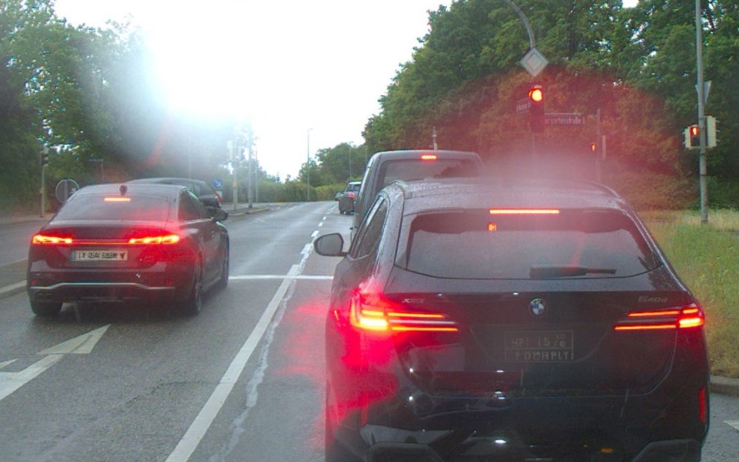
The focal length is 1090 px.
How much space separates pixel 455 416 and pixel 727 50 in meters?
43.5

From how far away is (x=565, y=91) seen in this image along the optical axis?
5810 centimetres

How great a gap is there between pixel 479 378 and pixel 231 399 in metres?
3.43

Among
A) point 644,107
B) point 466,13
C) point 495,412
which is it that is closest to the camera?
point 495,412

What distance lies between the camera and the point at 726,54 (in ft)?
149

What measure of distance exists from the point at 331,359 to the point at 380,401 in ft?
0.91

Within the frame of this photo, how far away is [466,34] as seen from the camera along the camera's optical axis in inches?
2598

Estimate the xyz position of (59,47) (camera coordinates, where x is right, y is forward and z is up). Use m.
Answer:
(-19.89, 70.30, 11.26)

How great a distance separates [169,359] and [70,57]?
6590cm

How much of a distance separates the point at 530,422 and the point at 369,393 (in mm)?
720

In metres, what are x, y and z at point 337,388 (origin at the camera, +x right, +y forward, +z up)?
(-0.14, 4.88, -0.66)

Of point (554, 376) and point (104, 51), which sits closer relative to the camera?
point (554, 376)

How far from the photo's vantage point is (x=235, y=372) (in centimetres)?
887

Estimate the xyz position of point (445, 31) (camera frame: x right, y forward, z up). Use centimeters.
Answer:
(472, 6761, 1183)

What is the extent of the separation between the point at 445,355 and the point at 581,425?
0.65m

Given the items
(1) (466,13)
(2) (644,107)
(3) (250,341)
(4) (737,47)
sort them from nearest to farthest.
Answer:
(3) (250,341), (4) (737,47), (2) (644,107), (1) (466,13)

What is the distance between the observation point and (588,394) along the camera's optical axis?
4.79m

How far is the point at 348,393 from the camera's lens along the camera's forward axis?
4.83 m

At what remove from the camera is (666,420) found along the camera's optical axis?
4.88m

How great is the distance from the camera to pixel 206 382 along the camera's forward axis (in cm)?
853

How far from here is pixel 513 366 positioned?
190 inches

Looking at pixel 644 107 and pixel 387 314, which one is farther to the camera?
pixel 644 107

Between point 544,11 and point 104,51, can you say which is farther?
point 104,51
